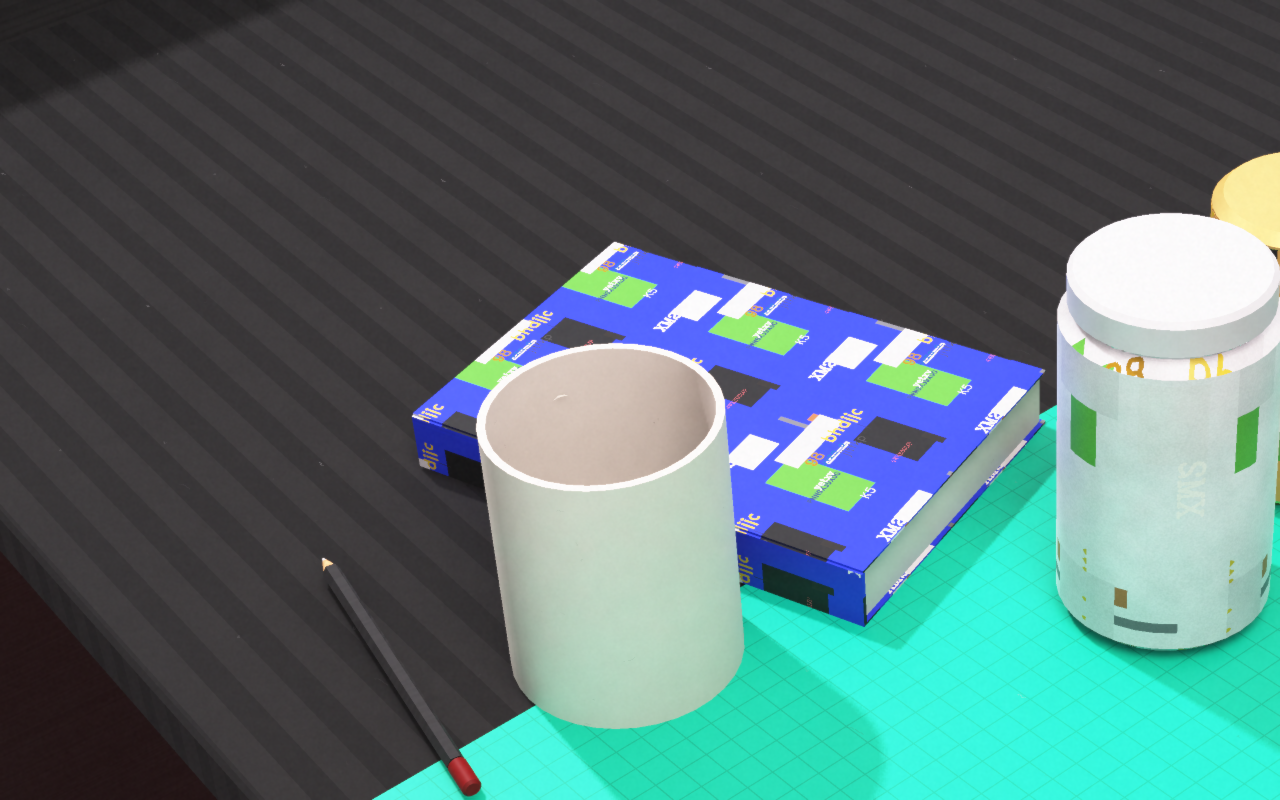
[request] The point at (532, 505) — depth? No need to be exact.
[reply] 915 mm
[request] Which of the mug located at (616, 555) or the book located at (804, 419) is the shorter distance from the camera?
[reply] the mug
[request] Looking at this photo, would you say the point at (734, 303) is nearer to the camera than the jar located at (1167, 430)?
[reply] no
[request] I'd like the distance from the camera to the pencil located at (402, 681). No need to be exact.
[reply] 985 mm
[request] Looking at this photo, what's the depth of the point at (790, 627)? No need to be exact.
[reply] 1002 mm
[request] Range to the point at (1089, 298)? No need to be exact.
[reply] 906 mm
